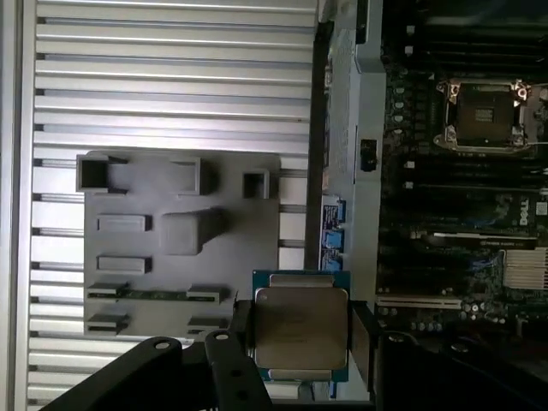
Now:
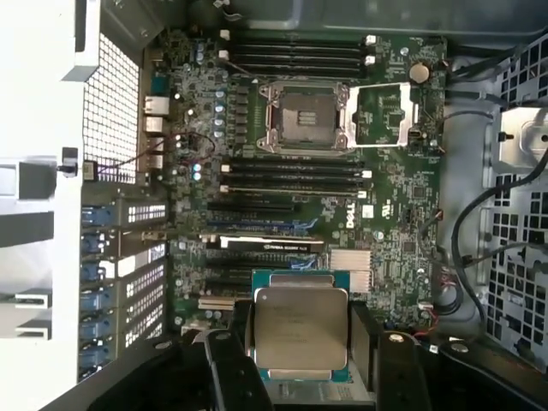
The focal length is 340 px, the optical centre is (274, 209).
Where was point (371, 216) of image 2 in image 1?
[545, 213]
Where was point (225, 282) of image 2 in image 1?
[400, 279]
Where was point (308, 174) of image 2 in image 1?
[483, 171]
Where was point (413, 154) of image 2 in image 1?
out of view
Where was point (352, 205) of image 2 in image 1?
[526, 202]
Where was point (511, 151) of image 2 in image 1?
out of view
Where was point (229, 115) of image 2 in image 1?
[406, 111]
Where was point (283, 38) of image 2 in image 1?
[461, 34]
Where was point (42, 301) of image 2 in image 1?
[211, 299]
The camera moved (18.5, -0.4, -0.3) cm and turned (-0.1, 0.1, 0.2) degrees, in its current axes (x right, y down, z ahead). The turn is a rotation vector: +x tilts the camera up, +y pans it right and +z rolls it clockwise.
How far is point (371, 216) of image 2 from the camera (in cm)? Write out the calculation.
In image 1: (545, 213)
Lens distortion: small
Without the rotation = (545, 213) rotated by (0.1, -0.1, -0.2) degrees = (544, 211)
Shift in x = 544 - 371 = 173 px
Pixels from centre = 544 - 274 = 270 px
Depth = (focal length * move right - pixels from centre * move ahead) / shift = (340 * 18.5 - 270 * (-0.3)) / 173 = (6290 - (-81)) / 173 = 6371 / 173 = 36.8 cm
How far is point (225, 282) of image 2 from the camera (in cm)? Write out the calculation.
In image 1: (400, 279)
Lens distortion: small
Without the rotation = (400, 279) rotated by (0.1, -0.1, -0.2) degrees = (400, 278)
Shift in x = 400 - 225 = 175 px
Pixels from centre = 400 - 274 = 126 px
Depth = (focal length * move right - pixels from centre * move ahead) / shift = (340 * 18.5 - 126 * (-0.3)) / 175 = (6290 - (-37.8)) / 175 = 6327.8 / 175 = 36.2 cm
